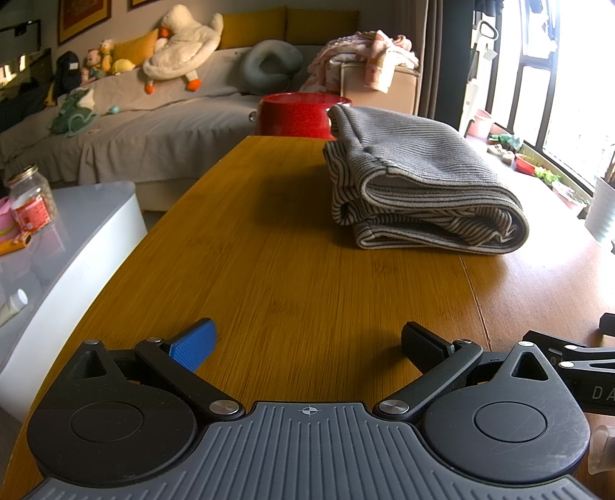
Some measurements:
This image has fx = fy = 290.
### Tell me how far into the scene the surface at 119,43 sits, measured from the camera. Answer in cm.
128.4 cm.

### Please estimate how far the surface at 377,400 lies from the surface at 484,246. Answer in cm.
16.0 cm.

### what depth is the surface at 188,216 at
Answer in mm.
252 mm.

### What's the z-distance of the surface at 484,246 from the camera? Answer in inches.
8.2 in.

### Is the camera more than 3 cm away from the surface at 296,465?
Yes.

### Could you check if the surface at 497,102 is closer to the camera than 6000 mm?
Yes.

